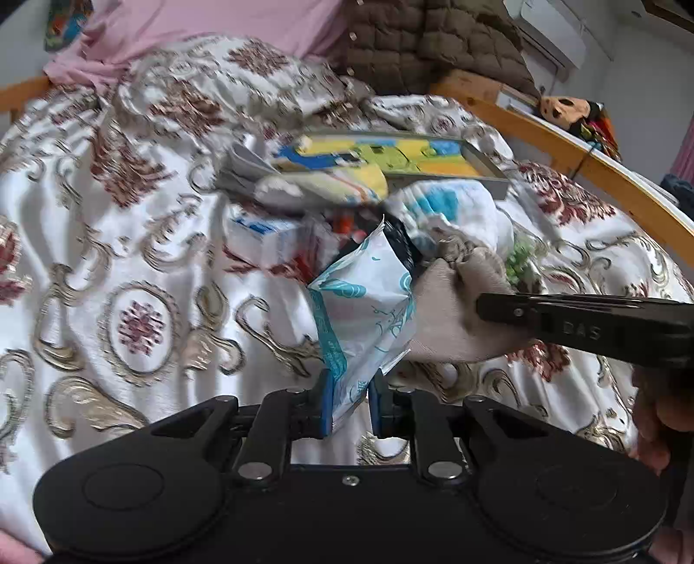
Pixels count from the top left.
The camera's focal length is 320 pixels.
Along the camera's viewing axis, point (509, 395) is 9.8 inches out.
From the viewpoint of this photo, point (474, 117) is 27.4 inches away.
Of the pair point (225, 193) and point (90, 332), the one farther out is point (225, 193).
Comparing how far point (394, 217) and point (302, 33) are from the camera, the farther is point (302, 33).
Point (135, 104) has a depth from the camera of 18.7 inches.
